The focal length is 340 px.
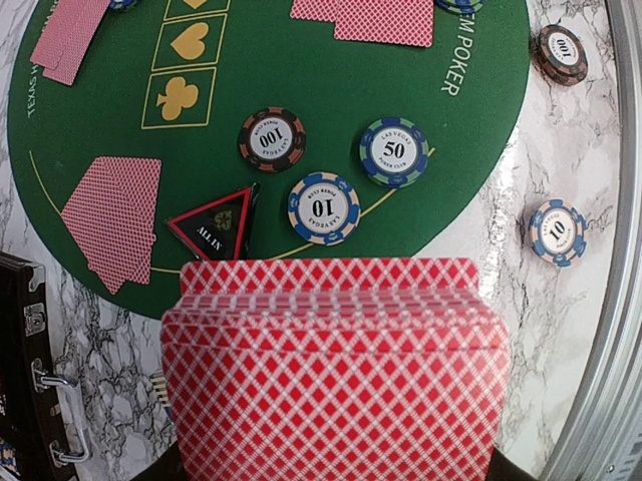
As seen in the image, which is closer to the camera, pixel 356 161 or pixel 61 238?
pixel 356 161

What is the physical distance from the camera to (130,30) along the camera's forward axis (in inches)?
8.00

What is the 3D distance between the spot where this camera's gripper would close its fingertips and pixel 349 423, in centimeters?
4.6

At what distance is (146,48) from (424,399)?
280 millimetres

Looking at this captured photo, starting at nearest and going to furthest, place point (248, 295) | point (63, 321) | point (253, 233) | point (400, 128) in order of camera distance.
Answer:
point (248, 295)
point (400, 128)
point (253, 233)
point (63, 321)

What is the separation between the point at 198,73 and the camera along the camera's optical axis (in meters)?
0.201

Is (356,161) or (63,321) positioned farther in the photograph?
(63,321)

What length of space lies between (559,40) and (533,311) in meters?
0.188

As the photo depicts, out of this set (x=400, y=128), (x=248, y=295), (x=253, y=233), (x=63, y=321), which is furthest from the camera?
(x=63, y=321)

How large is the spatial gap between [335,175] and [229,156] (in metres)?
0.071

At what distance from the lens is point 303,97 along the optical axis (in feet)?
0.643

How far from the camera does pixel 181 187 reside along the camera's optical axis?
0.684 ft

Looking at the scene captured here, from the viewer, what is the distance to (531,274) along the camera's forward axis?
0.634 ft

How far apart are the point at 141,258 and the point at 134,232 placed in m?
0.019

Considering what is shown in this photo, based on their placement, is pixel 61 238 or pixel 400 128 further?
pixel 61 238

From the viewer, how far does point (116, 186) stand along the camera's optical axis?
21.3 cm

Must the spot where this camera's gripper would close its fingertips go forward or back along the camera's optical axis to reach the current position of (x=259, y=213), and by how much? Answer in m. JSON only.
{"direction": "forward", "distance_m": 0.112}

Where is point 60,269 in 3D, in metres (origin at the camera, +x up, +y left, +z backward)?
(-0.018, 0.228, -0.227)

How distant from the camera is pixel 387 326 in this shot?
0.052 metres

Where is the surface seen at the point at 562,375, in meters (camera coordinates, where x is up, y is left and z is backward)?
(-0.094, -0.173, -0.196)

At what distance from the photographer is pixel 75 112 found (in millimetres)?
213

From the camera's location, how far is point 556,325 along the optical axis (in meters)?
0.194

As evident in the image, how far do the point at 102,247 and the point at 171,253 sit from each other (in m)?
0.065

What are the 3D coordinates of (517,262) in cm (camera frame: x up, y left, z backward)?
(-0.9, -12.2, -19.4)

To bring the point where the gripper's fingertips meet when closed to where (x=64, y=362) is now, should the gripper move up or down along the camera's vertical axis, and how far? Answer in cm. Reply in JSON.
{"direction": "down", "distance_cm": 5.3}

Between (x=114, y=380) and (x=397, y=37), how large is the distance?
0.335 metres

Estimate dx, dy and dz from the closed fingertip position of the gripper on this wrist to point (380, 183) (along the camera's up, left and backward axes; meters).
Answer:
(0.089, -0.030, -0.097)
